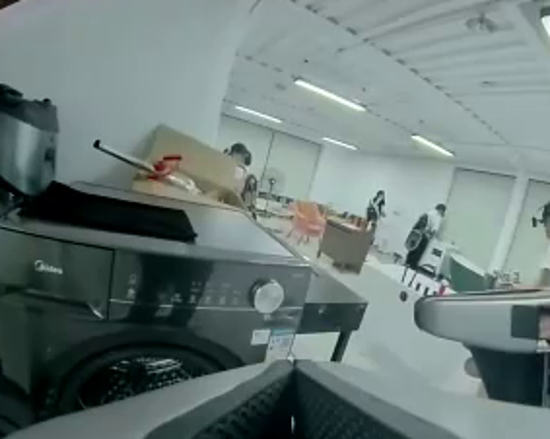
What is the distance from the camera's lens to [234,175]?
6.425 feet

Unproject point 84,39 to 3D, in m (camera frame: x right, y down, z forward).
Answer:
(-1.109, -1.032, 1.376)

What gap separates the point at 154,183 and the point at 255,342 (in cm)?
85.5

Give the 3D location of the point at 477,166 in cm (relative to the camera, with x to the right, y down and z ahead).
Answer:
(403.9, -107.0, 509.5)

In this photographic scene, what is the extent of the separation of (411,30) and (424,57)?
0.56 metres

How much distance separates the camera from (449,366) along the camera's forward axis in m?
2.21

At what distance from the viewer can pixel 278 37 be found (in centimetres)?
314.4

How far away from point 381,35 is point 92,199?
3.02 m

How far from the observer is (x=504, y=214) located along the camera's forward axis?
4576 millimetres

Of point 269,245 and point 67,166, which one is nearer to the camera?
point 269,245

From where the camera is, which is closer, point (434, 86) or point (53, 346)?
point (53, 346)

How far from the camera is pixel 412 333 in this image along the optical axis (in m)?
2.62

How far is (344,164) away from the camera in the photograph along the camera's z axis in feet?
20.34

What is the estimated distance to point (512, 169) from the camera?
14.918 feet

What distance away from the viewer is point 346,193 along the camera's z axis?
611.9cm

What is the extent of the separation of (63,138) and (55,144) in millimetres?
280

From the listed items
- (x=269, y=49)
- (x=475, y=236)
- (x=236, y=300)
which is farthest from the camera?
(x=475, y=236)

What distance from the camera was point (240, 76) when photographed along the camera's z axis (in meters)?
4.83

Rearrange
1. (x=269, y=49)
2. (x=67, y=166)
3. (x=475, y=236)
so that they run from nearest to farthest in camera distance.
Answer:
(x=67, y=166), (x=269, y=49), (x=475, y=236)

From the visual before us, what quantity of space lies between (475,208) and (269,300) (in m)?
5.91

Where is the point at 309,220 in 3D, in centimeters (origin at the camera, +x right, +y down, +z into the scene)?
(69.4, 2.1, 578.6)

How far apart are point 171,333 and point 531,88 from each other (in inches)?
146.39

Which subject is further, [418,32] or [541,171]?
[541,171]
